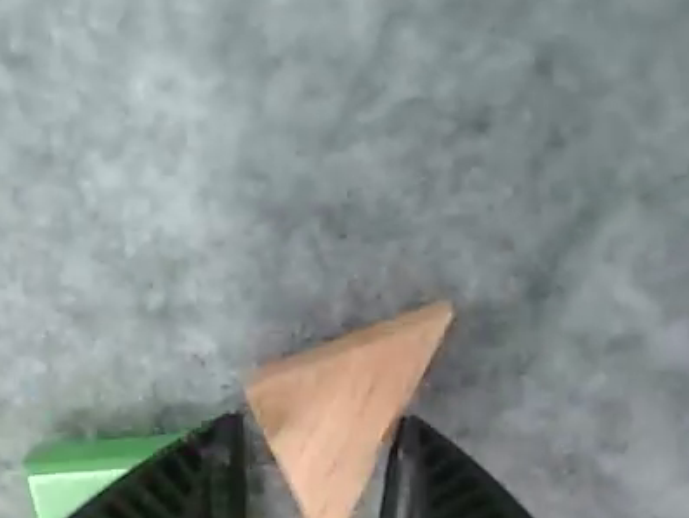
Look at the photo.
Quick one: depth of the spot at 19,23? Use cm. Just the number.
10.7

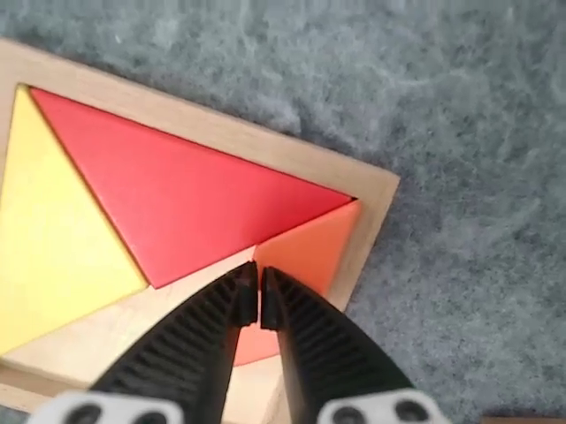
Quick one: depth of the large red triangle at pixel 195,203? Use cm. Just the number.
12.2

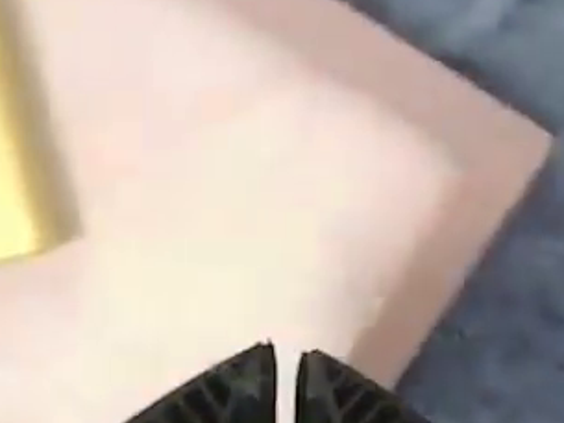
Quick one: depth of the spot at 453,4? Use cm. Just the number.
14.4

